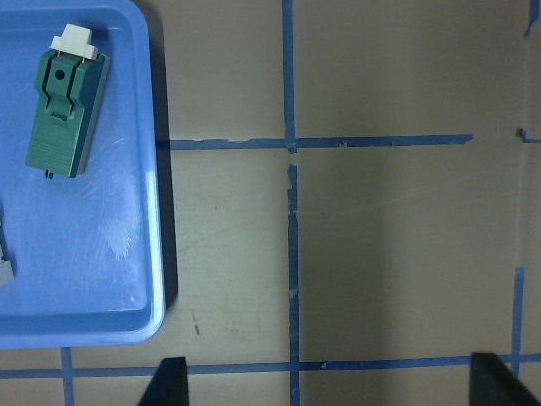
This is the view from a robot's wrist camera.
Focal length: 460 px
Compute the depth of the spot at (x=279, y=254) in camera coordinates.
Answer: 48.1cm
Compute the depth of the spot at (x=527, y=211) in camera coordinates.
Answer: 47.3cm
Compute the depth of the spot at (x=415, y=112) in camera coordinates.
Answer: 46.1cm
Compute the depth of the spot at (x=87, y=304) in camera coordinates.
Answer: 48.8cm
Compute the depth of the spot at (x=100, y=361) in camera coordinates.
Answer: 49.8cm
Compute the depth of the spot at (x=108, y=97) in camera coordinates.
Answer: 45.9cm
